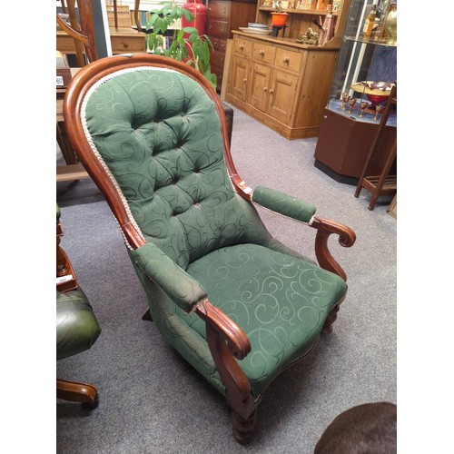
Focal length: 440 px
| the padded armrest located at (169, 276) width across | 0.07 metres |
| the curved mahogany backrest frame located at (85, 148) width (real) | 0.55 metres |
